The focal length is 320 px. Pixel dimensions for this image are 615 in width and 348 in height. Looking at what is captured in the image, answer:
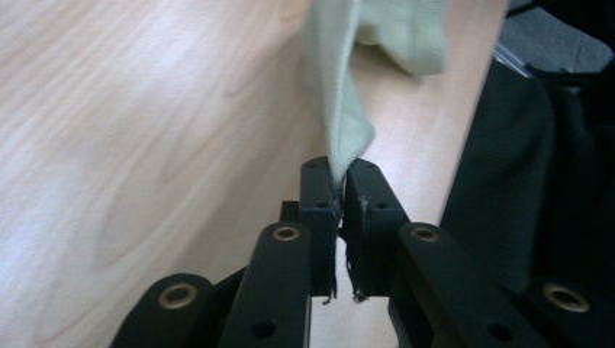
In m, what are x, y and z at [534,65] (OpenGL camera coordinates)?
(0.806, 0.386, -1.109)

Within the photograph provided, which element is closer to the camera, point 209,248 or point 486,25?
point 209,248

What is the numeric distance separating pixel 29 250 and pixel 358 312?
131 millimetres

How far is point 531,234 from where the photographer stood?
0.19 meters

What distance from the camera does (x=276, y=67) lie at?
164 mm

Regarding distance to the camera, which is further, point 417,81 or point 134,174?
point 417,81

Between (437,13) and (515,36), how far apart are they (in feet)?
3.99

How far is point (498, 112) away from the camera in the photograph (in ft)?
0.73

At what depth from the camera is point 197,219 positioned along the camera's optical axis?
13.2cm

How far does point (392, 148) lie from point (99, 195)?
138mm

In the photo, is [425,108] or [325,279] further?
[425,108]

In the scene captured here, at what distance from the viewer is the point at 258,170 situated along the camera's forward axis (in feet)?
0.48

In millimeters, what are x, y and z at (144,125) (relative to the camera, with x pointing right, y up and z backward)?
(-71, 21, -136)

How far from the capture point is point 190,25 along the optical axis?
15.7cm

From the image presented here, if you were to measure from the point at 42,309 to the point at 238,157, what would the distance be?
0.09 m

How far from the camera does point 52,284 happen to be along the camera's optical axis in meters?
0.11

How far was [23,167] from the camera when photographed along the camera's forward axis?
0.391ft
